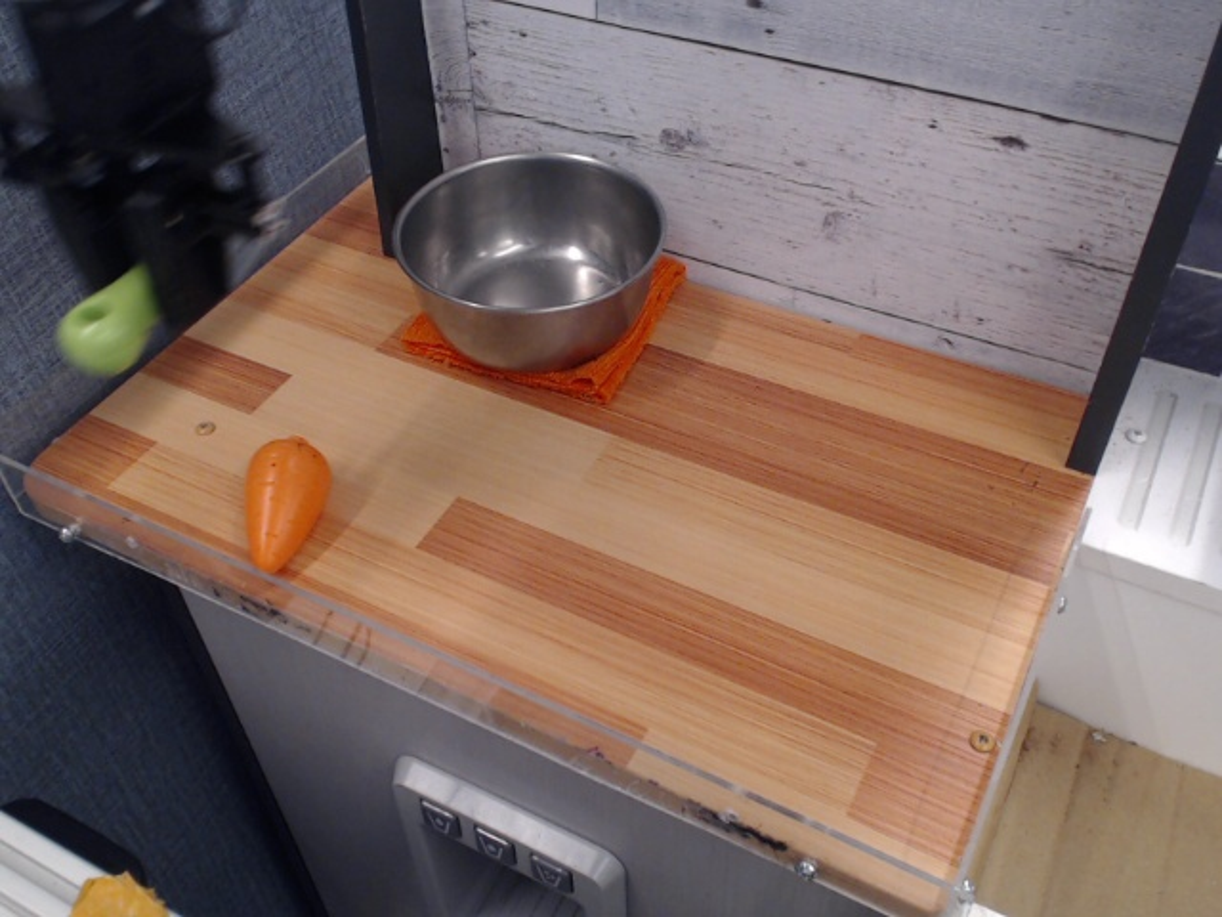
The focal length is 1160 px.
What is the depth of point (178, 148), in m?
0.329
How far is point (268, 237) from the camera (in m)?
0.345
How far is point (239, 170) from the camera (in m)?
0.332
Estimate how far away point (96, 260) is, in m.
0.366
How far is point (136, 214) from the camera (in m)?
0.343
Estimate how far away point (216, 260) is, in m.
0.378
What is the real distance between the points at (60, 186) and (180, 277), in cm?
4.3
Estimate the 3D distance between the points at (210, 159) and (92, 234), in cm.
6.1
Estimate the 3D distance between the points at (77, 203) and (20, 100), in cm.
3.4
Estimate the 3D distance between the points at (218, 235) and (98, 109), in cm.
5.5
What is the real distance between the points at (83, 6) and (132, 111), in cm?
3.3
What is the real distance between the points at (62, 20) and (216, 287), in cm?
9.6
